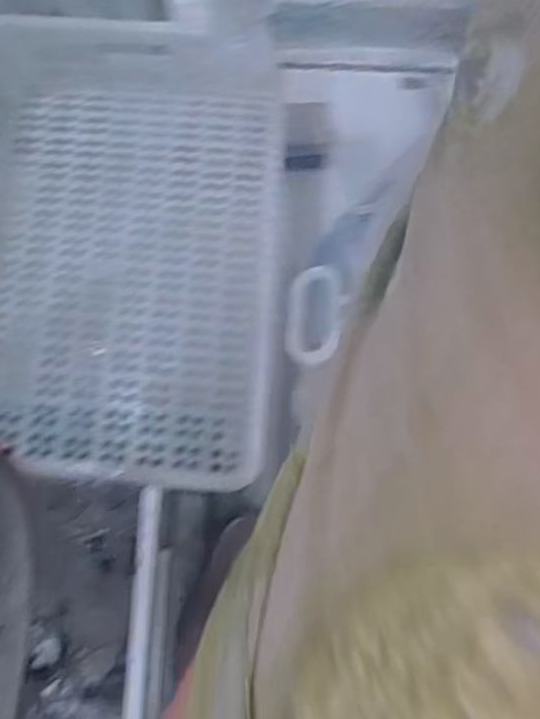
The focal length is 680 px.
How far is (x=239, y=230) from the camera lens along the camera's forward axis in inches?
37.34

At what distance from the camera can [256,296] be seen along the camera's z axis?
0.927 m

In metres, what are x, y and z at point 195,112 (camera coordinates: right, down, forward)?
(-0.111, -0.369, 0.979)

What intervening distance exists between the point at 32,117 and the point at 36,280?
257 mm

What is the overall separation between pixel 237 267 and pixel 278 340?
0.119 meters

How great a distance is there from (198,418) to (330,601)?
0.805m

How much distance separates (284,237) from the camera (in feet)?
3.122

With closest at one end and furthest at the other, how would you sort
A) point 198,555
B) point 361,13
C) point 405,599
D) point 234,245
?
1. point 405,599
2. point 361,13
3. point 198,555
4. point 234,245

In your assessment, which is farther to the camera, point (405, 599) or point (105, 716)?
point (105, 716)

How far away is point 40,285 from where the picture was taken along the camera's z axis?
911 millimetres

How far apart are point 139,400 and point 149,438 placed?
52 millimetres

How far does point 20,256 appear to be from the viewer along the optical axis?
36.02 inches

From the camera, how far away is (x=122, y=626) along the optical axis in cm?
103.2

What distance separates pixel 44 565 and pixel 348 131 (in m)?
0.874

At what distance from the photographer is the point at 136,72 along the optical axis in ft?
3.038

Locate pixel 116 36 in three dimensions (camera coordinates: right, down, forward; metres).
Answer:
(-0.205, -0.431, 0.864)

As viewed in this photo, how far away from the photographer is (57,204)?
939 mm

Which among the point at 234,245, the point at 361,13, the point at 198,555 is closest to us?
the point at 361,13

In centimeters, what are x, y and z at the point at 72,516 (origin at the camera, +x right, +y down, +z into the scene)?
(-30.3, 23.9, 104.8)

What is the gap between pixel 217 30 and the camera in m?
0.887

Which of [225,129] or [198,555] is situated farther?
[225,129]

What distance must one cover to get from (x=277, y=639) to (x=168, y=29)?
0.911 m

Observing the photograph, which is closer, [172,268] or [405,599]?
[405,599]
